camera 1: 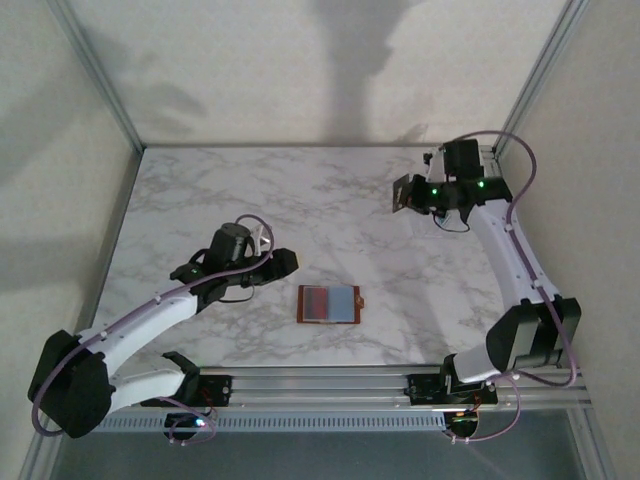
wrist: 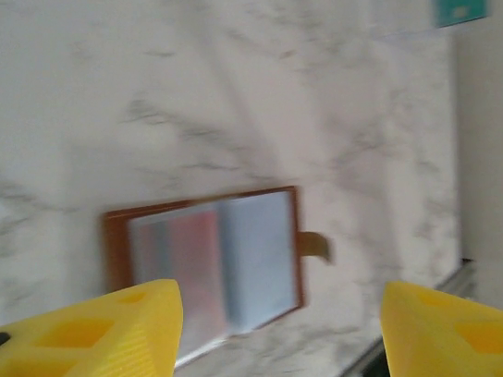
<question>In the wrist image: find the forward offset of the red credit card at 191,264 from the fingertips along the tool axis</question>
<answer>4.1 inches or so.</answer>
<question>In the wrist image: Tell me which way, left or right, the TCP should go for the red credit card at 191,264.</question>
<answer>Left, judging by the image.</answer>
